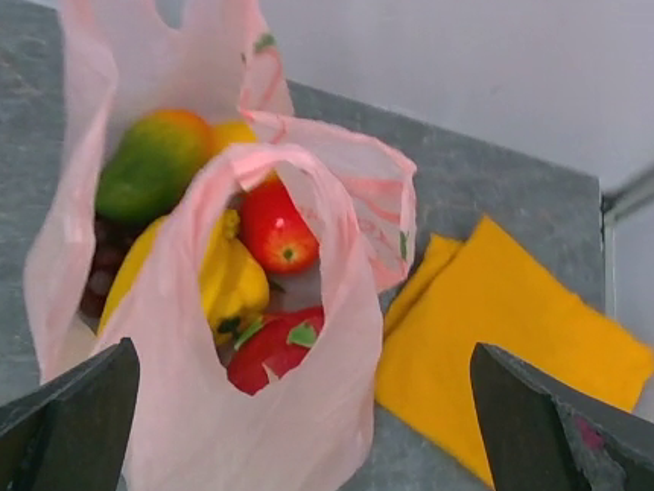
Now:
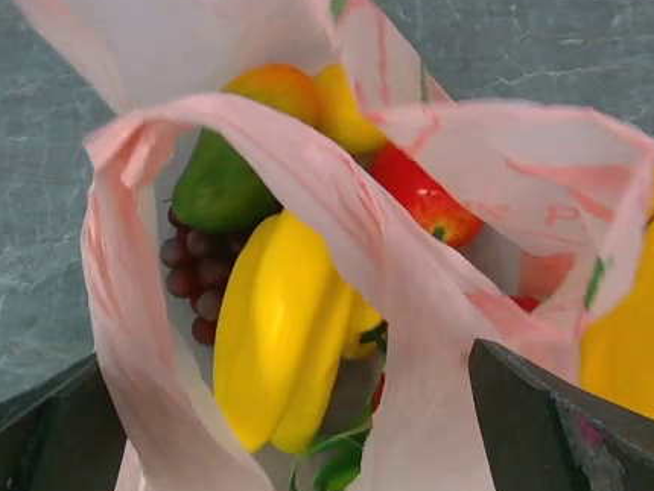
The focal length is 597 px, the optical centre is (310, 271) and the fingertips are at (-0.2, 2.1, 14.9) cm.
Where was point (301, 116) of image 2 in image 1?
[196, 153]
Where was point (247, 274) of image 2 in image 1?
[139, 257]
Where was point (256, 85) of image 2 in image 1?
[166, 120]
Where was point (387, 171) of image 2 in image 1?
[257, 203]
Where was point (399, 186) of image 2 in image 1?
[264, 215]
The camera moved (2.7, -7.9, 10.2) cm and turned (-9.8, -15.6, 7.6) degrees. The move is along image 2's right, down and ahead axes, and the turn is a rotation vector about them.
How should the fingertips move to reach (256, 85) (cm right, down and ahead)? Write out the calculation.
Same point in image 1: (166, 120)
Lens distortion: small
Without the rotation = (166, 120) rotated by (9.8, 15.6, -7.6) degrees = (302, 23)
Parallax in y = 23 - 85 = -62 px
Pixels from centre = 23 - 271 = -248 px
Depth = (focal length × move down - pixels from centre × move ahead) / parallax = (597 × (-7.9) - (-248) × 10.2) / (-62) = (-4716.3 - (-2529.6)) / (-62) = -2186.7 / (-62) = 35.3 cm
Right of the camera = (x - centre x) × depth / focal length = (256 - 310) × 35.3 / 597 = -3.2 cm
Down from the camera = (y - centre y) × depth / focal length = (85 - 271) × 35.3 / 597 = -11.0 cm
Offset = (right, down, depth) - fingertips = (-3.2, -11.0, 35.3) - (-0.2, 2.1, 14.9) = (-3.0, -13.1, 20.4) cm
Between the fingers? no
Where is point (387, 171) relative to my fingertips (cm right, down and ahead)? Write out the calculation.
Same point in image 1: (257, 203)
Lens distortion: small
Without the rotation = (257, 203) rotated by (9.8, 15.6, -7.6) degrees = (406, 92)
Parallax in y = 92 - 171 = -79 px
Pixels from centre = 92 - 271 = -179 px
Depth = (focal length × move down - pixels from centre × move ahead) / parallax = (597 × (-7.9) - (-179) × 10.2) / (-79) = (-4716.3 - (-1825.8)) / (-79) = -2890.5 / (-79) = 36.6 cm
Right of the camera = (x - centre x) × depth / focal length = (387 - 310) × 36.6 / 597 = 4.7 cm
Down from the camera = (y - centre y) × depth / focal length = (171 - 271) × 36.6 / 597 = -6.1 cm
Offset = (right, down, depth) - fingertips = (4.7, -6.1, 36.6) - (-0.2, 2.1, 14.9) = (4.9, -8.2, 21.7) cm
Between the fingers? no
